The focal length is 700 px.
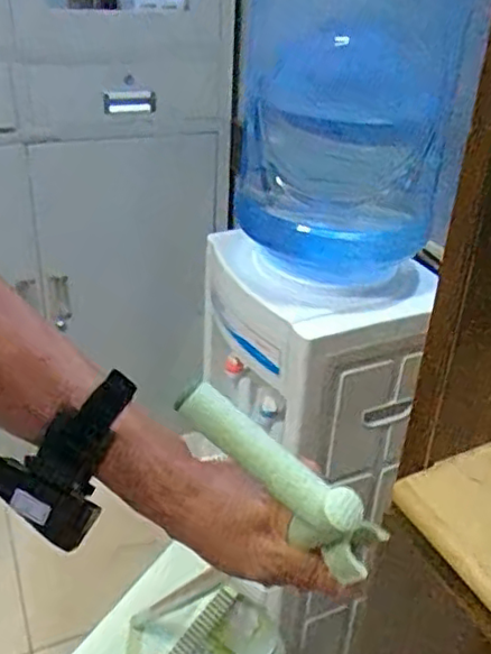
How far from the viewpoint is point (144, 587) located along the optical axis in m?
0.969

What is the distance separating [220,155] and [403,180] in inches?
27.98

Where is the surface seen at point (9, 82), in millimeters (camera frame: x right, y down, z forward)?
(-450, -469, 1345)

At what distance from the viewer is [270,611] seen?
103.7 centimetres

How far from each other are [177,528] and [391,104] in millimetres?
562

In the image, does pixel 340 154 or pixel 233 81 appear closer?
pixel 340 154

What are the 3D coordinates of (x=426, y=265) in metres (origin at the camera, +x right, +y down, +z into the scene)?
(0.248, -0.085, 0.937)

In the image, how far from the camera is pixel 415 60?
71.4cm

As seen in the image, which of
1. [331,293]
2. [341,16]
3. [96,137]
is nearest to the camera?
[341,16]

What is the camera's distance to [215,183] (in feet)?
5.001

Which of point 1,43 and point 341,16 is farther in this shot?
point 1,43

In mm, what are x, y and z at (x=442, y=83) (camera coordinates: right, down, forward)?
(208, -257, 713)

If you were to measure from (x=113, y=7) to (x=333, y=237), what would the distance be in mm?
870

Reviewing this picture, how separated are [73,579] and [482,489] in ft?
4.071

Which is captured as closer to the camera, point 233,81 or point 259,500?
point 259,500

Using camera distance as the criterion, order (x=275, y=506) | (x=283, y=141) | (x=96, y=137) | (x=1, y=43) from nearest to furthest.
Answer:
1. (x=275, y=506)
2. (x=283, y=141)
3. (x=1, y=43)
4. (x=96, y=137)

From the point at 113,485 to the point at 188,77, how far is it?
1.146m

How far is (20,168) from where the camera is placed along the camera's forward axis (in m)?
1.413

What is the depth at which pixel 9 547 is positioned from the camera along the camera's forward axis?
1524 mm

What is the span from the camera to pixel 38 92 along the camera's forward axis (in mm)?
1365

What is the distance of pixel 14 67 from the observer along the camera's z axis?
1348mm

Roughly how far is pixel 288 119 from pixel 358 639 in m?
0.769

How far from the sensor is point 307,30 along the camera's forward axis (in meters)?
0.777
